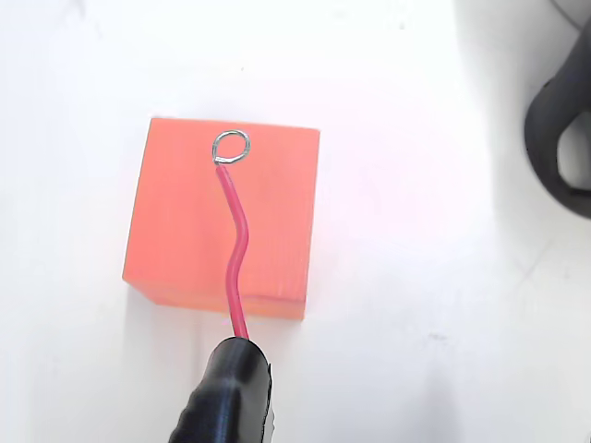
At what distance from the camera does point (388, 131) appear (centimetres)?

22.6 cm.

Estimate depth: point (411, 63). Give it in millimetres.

235 mm.

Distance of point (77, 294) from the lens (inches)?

8.0 in.

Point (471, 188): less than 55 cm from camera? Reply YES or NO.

YES.

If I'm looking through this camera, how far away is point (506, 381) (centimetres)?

20.0 cm.

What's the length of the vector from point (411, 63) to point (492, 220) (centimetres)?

6.8 cm.

